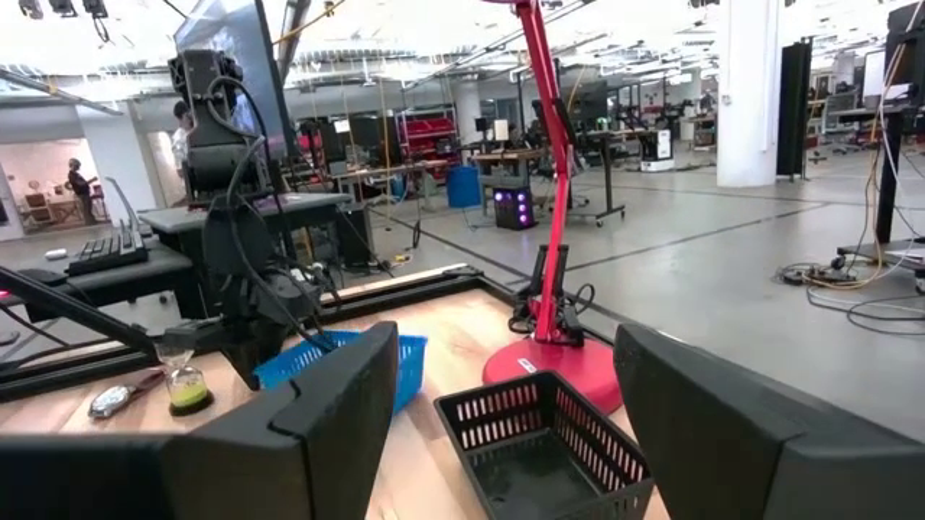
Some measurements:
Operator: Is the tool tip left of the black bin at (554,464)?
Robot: Yep
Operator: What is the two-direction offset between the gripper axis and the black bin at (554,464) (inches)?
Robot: right by 2.5, down by 9.0
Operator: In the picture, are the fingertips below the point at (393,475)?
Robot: Nope
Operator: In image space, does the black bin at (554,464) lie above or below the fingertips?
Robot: Below
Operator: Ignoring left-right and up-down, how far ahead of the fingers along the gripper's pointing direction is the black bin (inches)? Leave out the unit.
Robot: 8.0
